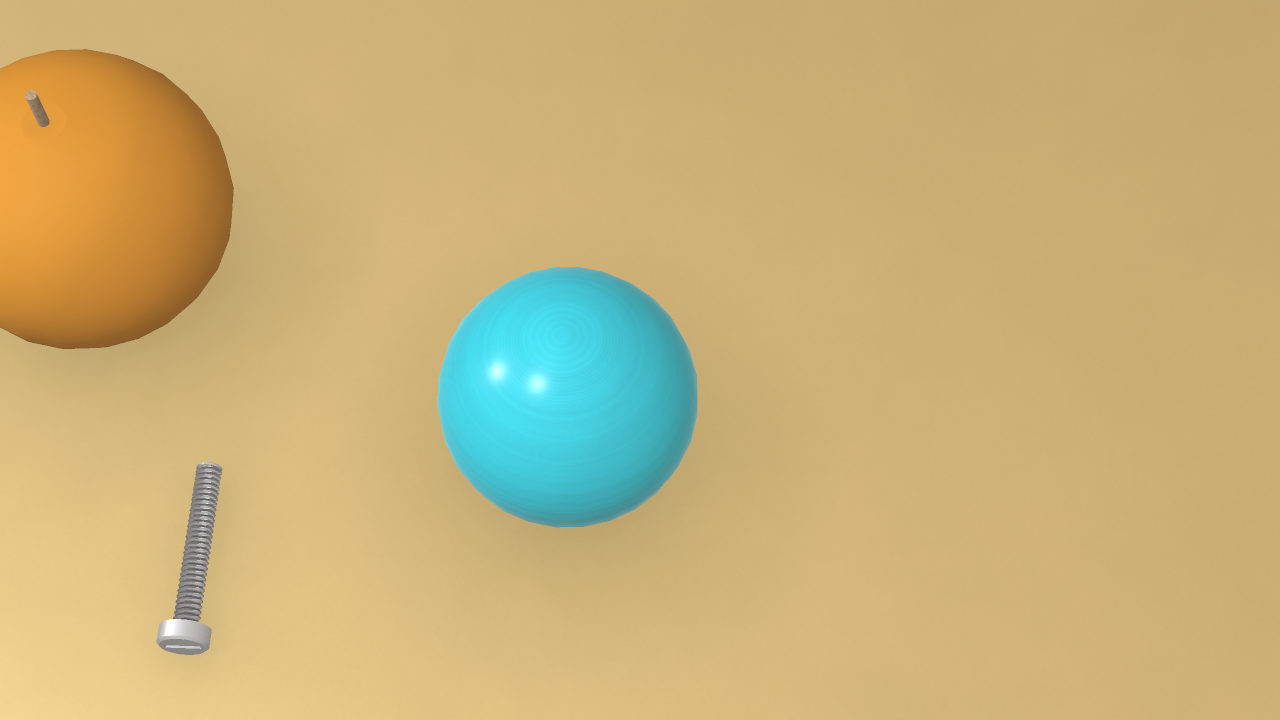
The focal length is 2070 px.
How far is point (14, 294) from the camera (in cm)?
45.0
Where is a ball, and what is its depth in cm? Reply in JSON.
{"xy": [567, 397], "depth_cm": 42.4}
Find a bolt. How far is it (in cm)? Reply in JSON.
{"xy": [194, 569], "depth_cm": 45.7}
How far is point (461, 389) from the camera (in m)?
0.435
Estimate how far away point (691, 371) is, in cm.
44.5
